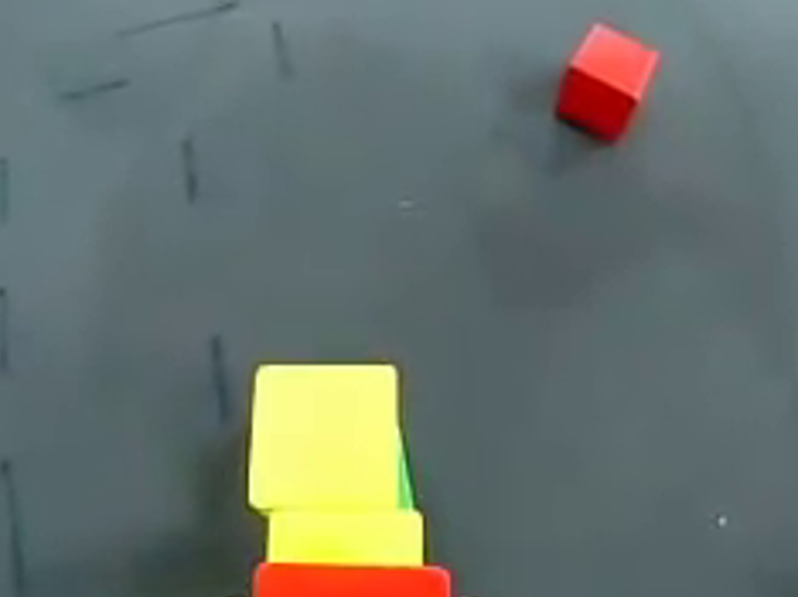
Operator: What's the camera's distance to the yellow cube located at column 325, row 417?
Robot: 14.8 centimetres.
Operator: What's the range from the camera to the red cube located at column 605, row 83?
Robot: 25.2 centimetres.
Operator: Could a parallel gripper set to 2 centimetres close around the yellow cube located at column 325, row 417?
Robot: No.
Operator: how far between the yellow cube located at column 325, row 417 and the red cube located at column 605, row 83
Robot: 18.7 centimetres.
